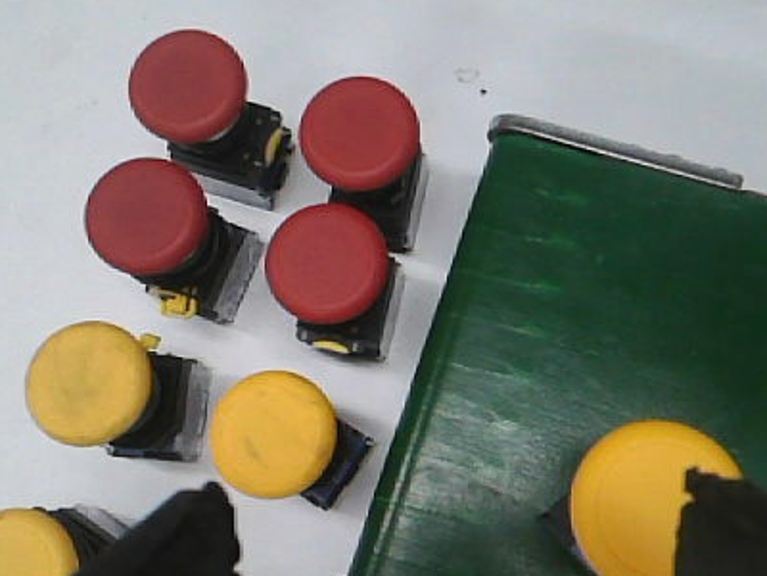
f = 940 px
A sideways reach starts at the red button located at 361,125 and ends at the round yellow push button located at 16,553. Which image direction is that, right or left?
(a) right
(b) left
b
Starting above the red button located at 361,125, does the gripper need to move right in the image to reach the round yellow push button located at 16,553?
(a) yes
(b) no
b
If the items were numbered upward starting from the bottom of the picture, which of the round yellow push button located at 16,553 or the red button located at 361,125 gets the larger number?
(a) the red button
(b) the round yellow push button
a
